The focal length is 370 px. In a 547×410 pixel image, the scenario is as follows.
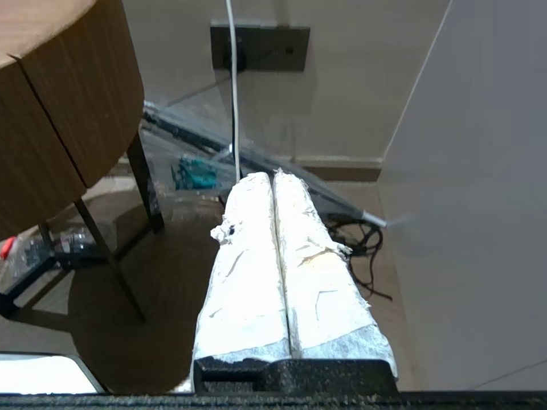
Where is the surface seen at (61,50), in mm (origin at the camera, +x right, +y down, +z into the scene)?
(-169, -124, 275)

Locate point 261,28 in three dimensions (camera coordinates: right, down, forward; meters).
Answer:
(-0.023, -0.306, 0.634)

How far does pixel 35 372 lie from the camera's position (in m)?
0.42

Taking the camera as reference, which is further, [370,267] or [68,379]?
[370,267]

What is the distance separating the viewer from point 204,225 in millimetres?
869

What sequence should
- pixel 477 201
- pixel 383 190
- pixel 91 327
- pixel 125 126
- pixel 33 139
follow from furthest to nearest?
pixel 383 190 → pixel 91 327 → pixel 477 201 → pixel 125 126 → pixel 33 139

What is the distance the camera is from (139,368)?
0.67 m

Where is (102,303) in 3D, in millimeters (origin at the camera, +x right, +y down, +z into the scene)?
(-361, 209, 736)

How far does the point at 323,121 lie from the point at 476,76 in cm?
32.9

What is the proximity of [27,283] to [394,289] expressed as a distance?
0.78 meters

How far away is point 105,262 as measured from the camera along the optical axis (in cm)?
78.6

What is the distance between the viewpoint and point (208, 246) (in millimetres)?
837

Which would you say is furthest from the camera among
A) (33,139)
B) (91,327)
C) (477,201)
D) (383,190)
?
(383,190)

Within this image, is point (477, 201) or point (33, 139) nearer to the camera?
point (33, 139)

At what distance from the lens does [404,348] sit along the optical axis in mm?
745

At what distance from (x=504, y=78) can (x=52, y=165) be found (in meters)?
0.54

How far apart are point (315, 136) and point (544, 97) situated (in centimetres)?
48.6

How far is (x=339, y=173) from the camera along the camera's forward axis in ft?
3.16

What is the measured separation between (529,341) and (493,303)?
0.225 feet

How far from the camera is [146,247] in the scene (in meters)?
0.82

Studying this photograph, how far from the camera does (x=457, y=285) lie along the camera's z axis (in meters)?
0.59

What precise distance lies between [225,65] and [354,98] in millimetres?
272

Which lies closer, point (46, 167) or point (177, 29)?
point (46, 167)
